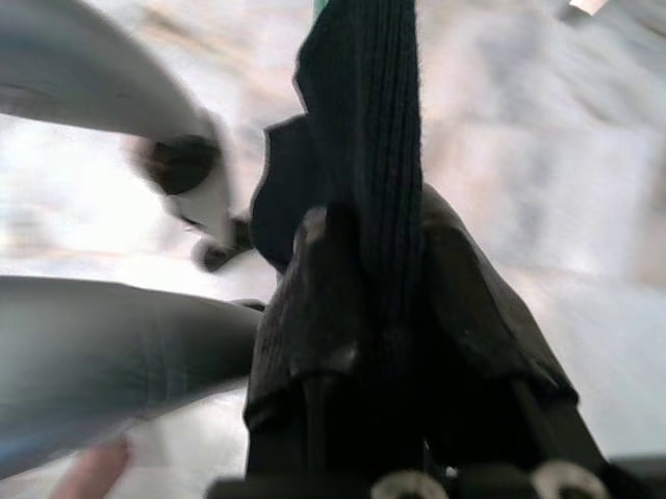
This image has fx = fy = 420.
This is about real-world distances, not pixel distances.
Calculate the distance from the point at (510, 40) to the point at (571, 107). 193 mm.
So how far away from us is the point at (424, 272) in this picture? 62 mm.
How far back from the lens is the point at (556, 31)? 873 mm.
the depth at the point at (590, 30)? 867 mm.
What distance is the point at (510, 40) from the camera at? 878 mm.
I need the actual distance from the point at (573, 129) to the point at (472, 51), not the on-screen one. 262 mm.
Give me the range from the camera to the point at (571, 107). 839 mm.
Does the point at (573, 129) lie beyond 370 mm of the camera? Yes.
